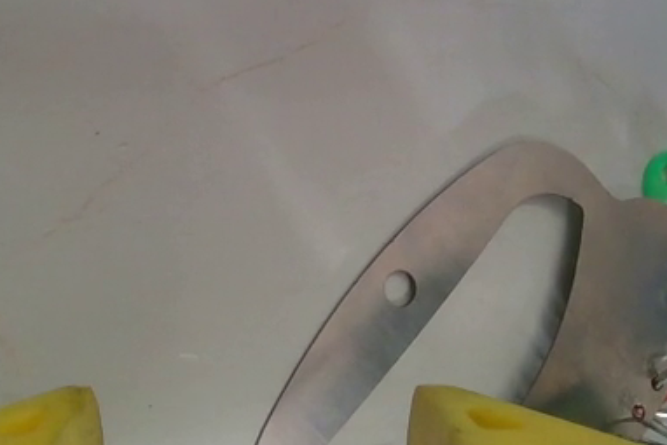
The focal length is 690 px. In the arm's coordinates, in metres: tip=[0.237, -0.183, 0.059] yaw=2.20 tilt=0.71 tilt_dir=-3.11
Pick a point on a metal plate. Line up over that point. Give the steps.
Metal plate: at (636, 241)
Spot straight below the gripper: (156, 372)
Gap right in the picture ≈ 0.138 m
Gap up in the picture ≈ 0.023 m
Picture right, in the arm's axes = (cos(yaw), sin(yaw)) = (cos(2.20), sin(2.20)) = (-0.589, 0.808)
Picture up, in the arm's axes = (-sin(yaw), cos(yaw)) = (-0.808, -0.589)
Move = gap right × picture right + gap up × picture up = 0.138 × (-0.589, 0.808) + 0.023 × (-0.808, -0.589) = (-0.100, 0.098) m
Goal = tip + move = (0.237, -0.183) + (-0.100, 0.098) = (0.137, -0.085) m
Distance to move = √((-0.100)² + 0.098²) = 0.140 m
Lined up before moving (within 0.02 m)? 0.140 ≥ 0.02, so no
